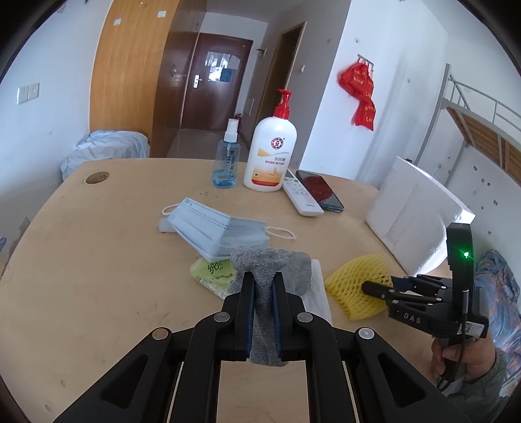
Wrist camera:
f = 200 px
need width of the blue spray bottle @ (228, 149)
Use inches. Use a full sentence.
The width of the blue spray bottle @ (228, 149) is 1.6 inches.
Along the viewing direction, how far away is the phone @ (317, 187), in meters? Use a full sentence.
From the viewpoint of this photo, the phone @ (317, 187) is 0.450 meters away.
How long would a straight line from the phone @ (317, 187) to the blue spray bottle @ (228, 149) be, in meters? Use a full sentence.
distance from the phone @ (317, 187) to the blue spray bottle @ (228, 149) is roughly 0.229 meters
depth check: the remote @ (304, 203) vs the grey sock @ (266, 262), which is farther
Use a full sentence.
Of the pair the remote @ (304, 203) and the grey sock @ (266, 262), the one farther out is the remote.
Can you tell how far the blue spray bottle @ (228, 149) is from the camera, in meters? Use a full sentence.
The blue spray bottle @ (228, 149) appears at a camera distance of 0.327 meters.
